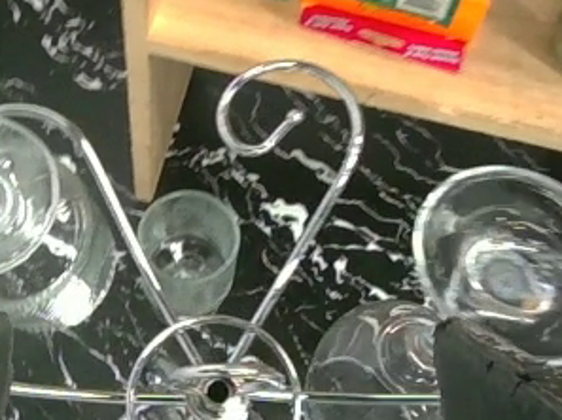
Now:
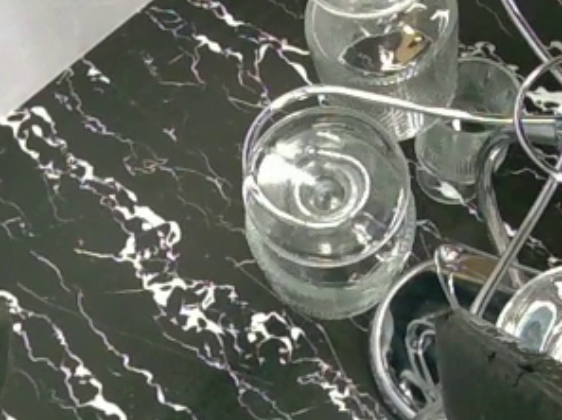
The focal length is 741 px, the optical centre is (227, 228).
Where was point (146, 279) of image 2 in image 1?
out of view
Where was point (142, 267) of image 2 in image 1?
out of view
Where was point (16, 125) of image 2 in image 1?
out of view
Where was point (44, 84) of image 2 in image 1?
out of view
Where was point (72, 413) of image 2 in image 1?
out of view
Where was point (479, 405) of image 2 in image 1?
on the gripper
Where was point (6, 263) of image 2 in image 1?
out of view
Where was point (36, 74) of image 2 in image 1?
out of view
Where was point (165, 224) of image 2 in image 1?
out of view
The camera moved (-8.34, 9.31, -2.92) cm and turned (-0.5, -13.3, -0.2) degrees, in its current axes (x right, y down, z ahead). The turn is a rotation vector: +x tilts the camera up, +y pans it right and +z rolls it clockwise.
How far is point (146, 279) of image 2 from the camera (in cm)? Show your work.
Match in image 1: out of view, so can't triangulate
Estimated depth ~ 61.1 cm
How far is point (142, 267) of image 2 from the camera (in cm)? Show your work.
Match in image 1: out of view, so can't triangulate
Estimated depth ~ 61.6 cm
